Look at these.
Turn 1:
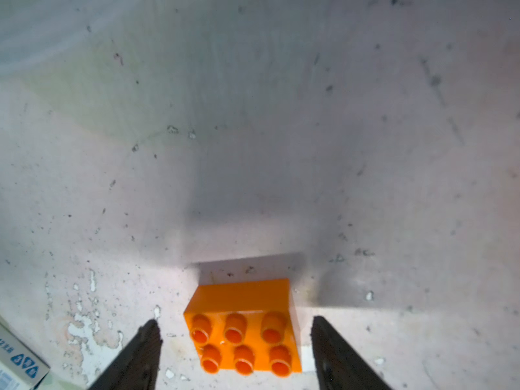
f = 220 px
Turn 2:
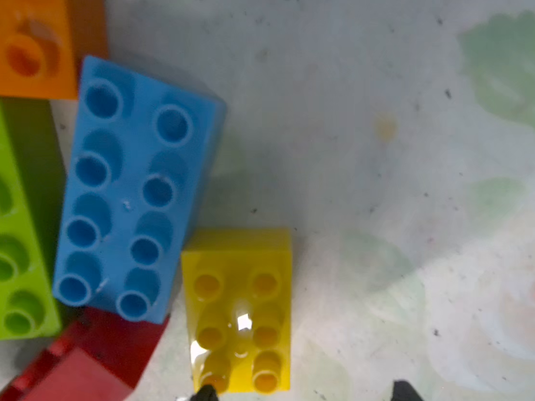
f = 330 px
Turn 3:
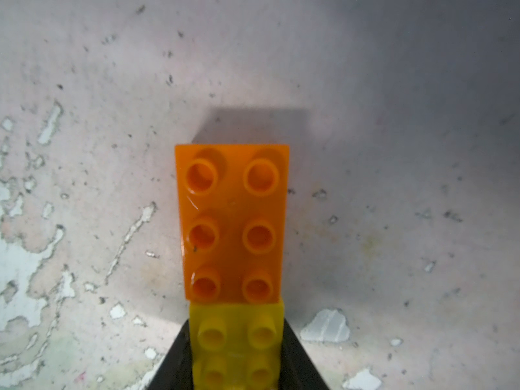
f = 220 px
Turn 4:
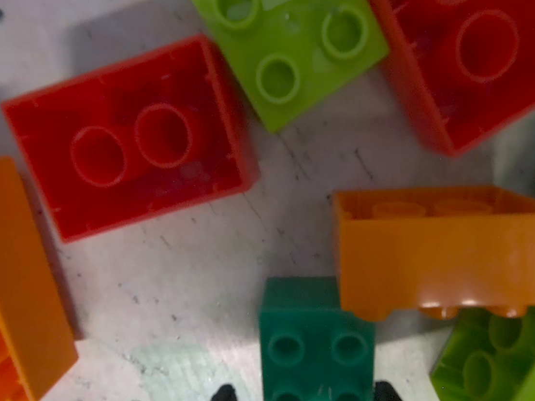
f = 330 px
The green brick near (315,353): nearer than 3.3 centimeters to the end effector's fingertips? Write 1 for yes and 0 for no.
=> 1
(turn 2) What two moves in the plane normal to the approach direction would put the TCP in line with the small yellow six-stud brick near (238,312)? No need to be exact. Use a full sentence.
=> Lining up the fingers on the small yellow six-stud brick near (238,312) means moving them 2 centimeters left and 2 centimeters up.
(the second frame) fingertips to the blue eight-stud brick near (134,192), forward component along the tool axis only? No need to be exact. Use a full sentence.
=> Along the tool axis, the blue eight-stud brick near (134,192) sits beyond the tool tip by 2 centimeters.
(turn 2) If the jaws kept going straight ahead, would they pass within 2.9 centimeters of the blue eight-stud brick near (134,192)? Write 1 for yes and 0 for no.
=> 0
